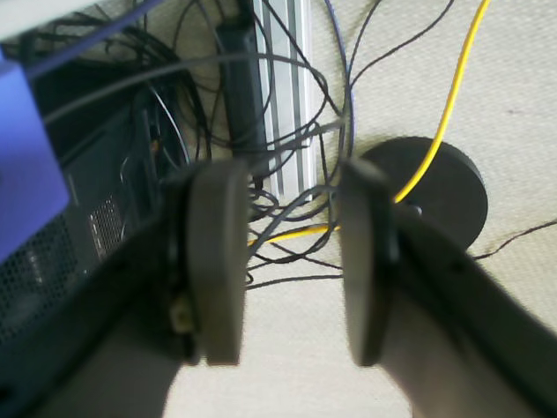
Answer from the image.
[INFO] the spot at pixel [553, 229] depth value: 73 centimetres
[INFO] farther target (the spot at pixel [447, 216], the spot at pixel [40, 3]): The spot at pixel [447, 216]
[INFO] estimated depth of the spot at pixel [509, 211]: 73 centimetres
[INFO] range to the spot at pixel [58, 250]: 48 centimetres
